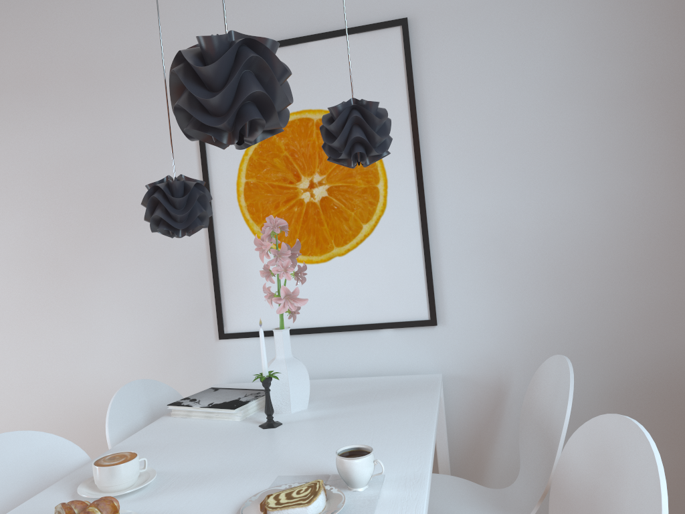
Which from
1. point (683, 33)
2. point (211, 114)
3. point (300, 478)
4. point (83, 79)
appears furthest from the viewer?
point (83, 79)

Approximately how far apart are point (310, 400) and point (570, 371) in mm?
755

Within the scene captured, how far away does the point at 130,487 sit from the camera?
1.25m

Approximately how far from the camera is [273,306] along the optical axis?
2.15 meters

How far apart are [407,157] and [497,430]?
975mm

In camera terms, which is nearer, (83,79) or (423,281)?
(423,281)

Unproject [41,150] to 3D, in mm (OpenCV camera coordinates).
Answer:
(-1130, -396, 2362)

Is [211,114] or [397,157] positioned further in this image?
[397,157]

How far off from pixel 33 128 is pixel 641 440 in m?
2.32

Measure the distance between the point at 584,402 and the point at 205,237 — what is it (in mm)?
1436

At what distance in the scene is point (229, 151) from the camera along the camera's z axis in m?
2.17

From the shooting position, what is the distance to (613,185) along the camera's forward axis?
1.90 meters

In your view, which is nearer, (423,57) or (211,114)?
(211,114)

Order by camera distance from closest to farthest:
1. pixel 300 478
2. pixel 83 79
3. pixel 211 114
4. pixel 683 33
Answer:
pixel 300 478 → pixel 211 114 → pixel 683 33 → pixel 83 79

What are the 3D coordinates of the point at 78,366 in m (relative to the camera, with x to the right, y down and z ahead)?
(-0.98, 0.46, 2.35)

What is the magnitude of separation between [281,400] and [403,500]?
2.25 feet

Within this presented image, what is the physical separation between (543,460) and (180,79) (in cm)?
137

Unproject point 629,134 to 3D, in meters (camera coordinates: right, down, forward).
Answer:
(0.97, -0.37, 1.89)

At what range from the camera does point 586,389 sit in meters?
1.94

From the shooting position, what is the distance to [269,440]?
149cm

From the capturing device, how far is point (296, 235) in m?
2.13

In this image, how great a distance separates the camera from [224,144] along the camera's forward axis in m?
1.46

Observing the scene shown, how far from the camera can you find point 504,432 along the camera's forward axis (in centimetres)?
200
